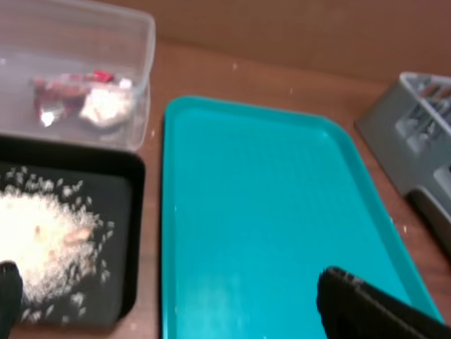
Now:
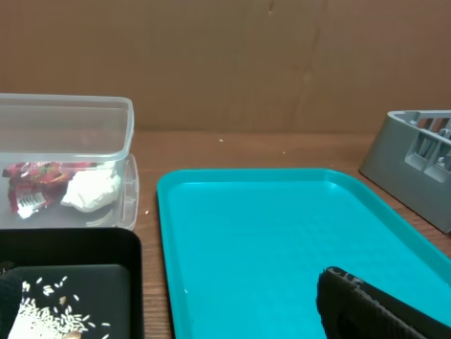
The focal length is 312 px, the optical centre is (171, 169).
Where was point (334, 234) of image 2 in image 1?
[308, 180]
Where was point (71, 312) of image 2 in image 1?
[85, 210]
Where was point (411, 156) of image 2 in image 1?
[402, 122]
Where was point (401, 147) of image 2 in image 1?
[398, 112]
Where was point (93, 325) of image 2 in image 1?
[101, 221]
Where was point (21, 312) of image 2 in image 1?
[47, 204]
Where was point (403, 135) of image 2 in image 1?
[404, 101]
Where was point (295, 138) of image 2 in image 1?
[307, 76]
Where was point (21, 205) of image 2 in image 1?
[44, 113]
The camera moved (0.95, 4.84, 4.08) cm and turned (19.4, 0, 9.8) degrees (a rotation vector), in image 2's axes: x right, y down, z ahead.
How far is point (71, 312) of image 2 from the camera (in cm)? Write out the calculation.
In image 1: (85, 210)
Lens distortion: small
Corrected for the turn = (85, 210) rotated by (-19.4, 0, -9.8) degrees = (94, 343)
Disparity in y = 343 - 312 = 31 px
Pixels from centre = 343 - 169 = 174 px
Depth = (focal length · move down - pixels from centre · move ahead) / disparity = (312 · 4.84 - 174 · 4.08) / 31 = (1510.08 - 709.92) / 31 = 800.16 / 31 = 25.8 cm
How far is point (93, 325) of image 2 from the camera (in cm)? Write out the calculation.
In image 1: (101, 221)
Lens distortion: small
Corrected for the turn = (101, 221) rotated by (-19.4, 0, -9.8) degrees = (113, 354)
Disparity in y = 354 - 325 = 29 px
Pixels from centre = 354 - 169 = 185 px
Depth = (focal length · move down - pixels from centre · move ahead) / disparity = (312 · 4.84 - 185 · 4.08) / 29 = (1510.08 - 754.8) / 29 = 755.28 / 29 = 26.0 cm
